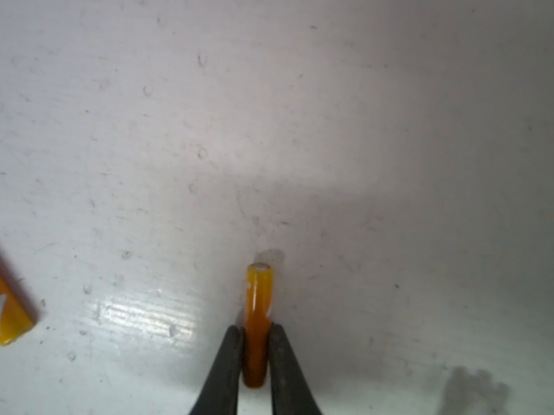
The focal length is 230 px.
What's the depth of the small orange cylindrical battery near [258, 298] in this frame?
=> The depth is 8.8 cm.
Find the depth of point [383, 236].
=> About 9.8 cm.
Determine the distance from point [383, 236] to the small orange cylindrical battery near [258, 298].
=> approx 5.5 cm
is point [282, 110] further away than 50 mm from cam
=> yep
